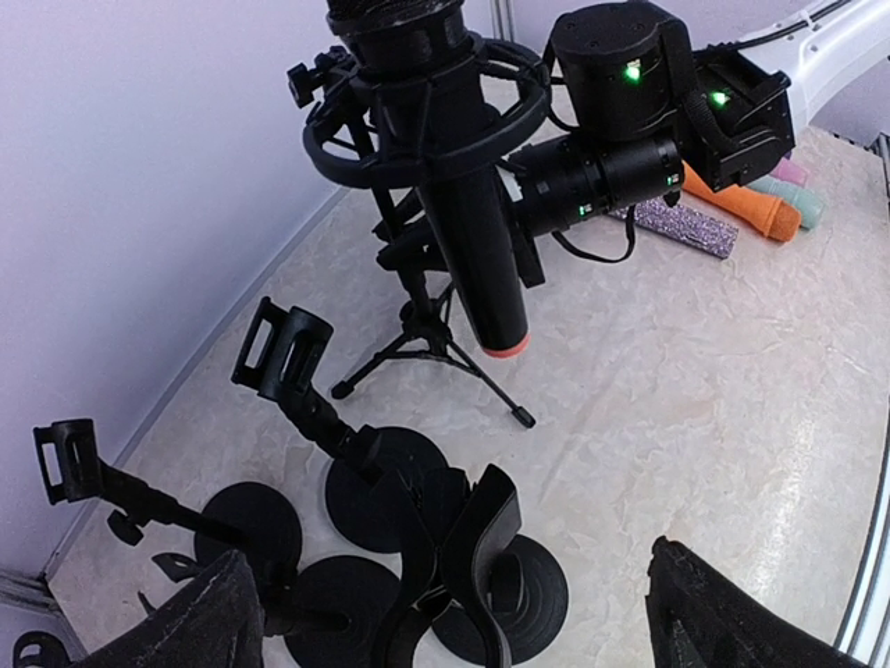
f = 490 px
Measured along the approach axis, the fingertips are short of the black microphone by 4.1 inches.
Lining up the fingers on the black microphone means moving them 0.6 inches left and 4.4 inches up.
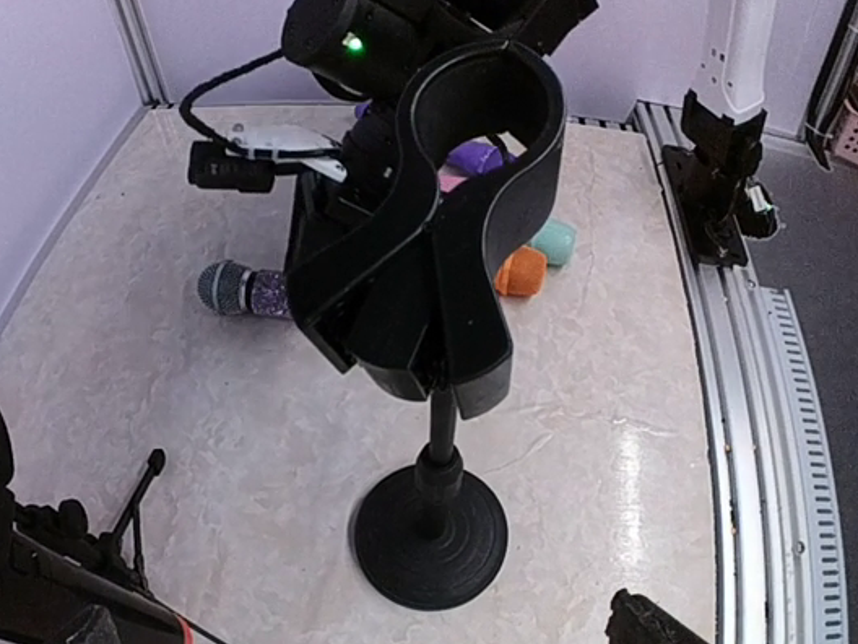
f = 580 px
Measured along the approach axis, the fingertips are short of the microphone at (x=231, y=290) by 15.9 inches.
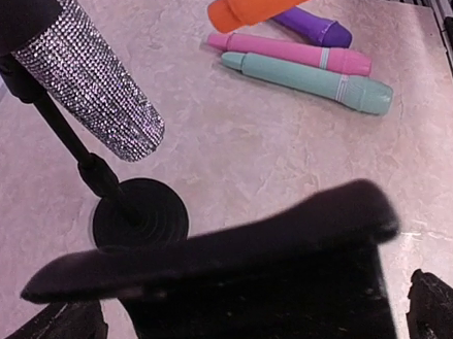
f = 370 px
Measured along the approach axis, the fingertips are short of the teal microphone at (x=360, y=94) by 13.8 inches.
